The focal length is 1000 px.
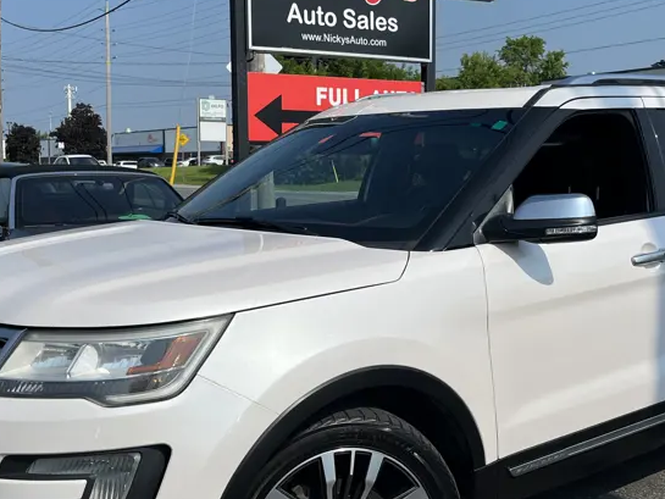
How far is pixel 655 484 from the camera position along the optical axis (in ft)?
15.1

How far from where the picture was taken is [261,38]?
1033 centimetres

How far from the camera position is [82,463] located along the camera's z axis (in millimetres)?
2626

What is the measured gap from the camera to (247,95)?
10198 mm

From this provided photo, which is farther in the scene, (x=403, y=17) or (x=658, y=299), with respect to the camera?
(x=403, y=17)

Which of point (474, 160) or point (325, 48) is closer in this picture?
point (474, 160)

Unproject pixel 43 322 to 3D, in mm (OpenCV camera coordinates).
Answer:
(-782, 198, 2717)

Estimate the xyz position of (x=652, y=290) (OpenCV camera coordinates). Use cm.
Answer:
(125, 16, 388)

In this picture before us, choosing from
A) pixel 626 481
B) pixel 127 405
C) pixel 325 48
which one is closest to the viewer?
pixel 127 405

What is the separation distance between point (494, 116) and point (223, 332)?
1624 mm

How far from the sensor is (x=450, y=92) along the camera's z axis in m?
4.41

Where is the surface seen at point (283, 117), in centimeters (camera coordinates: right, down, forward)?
(-52, -140, 1064)

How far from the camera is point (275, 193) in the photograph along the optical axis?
14.0 feet

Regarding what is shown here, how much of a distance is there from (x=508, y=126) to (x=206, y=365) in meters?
1.63

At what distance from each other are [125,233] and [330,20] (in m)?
7.35

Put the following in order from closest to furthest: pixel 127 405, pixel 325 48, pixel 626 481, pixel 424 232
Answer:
pixel 127 405 → pixel 424 232 → pixel 626 481 → pixel 325 48

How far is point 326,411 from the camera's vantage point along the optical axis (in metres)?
2.94

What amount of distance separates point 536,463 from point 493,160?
1.08 meters

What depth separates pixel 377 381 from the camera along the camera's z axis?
9.73 feet

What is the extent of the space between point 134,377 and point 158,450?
203mm

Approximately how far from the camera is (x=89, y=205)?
8958 mm

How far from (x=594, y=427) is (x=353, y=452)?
3.83ft

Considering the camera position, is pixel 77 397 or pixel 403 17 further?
pixel 403 17
